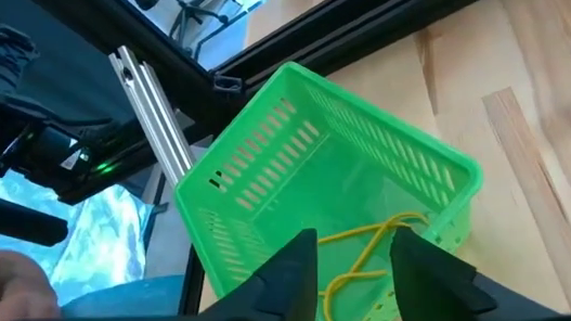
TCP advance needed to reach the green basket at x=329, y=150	141 millimeters
